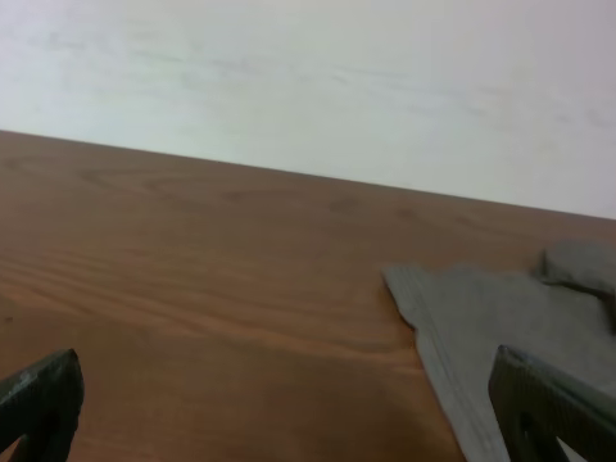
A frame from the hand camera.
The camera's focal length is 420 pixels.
depth of the point at (221, 163)
610 mm
Quick check: how far is the point at (128, 163) from the point at (89, 180)?
72 mm
what depth is the point at (128, 163) at
575 mm
Of the point at (551, 253) and the point at (31, 28), which lies nearer to the camera?
the point at (551, 253)
Range to the point at (44, 157)?
558 mm
Give me the depth of the point at (89, 180).
515 mm
What's the depth of the point at (434, 322) in this frame?
369 mm
Give the 3D distance separating the point at (31, 28) and the point at (434, 322).
628 mm
